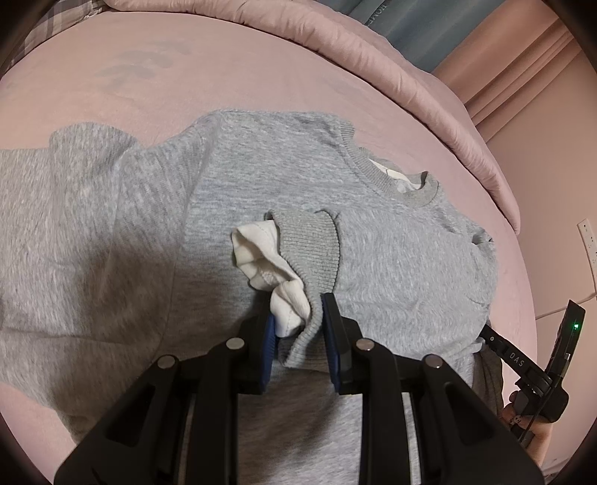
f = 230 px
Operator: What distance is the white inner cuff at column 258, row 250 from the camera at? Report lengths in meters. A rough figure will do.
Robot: Looks like 0.11 m.
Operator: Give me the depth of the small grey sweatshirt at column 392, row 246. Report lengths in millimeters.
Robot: 158 mm from the camera.
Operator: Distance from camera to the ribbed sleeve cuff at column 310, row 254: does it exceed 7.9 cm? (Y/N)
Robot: Y
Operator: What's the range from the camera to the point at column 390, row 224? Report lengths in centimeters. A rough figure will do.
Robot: 17 cm, roughly.
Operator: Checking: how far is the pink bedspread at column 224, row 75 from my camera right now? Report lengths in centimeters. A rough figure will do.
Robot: The depth is 18 cm.
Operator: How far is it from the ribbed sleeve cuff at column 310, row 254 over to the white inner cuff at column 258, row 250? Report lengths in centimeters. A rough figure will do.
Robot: The distance is about 3 cm.
